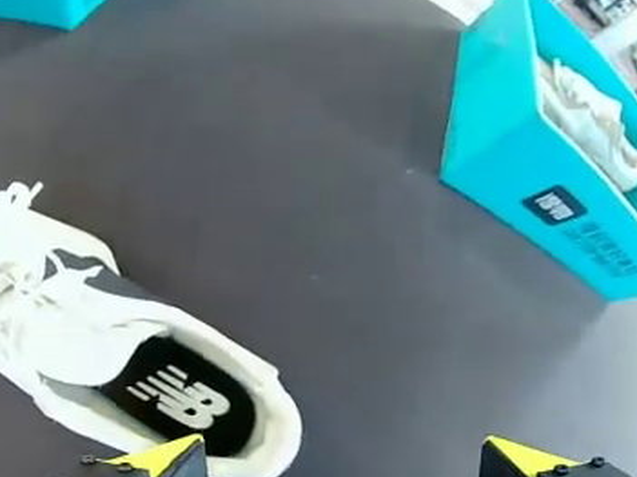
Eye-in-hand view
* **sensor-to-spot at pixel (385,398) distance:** 29.1 centimetres
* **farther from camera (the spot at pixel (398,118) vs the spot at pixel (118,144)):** The spot at pixel (398,118)
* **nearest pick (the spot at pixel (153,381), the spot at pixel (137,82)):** The spot at pixel (153,381)
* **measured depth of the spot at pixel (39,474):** 18.2 centimetres
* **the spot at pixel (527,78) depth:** 28.1 centimetres
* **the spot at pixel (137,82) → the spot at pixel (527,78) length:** 33.9 centimetres
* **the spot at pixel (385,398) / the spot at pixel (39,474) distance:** 28.8 centimetres
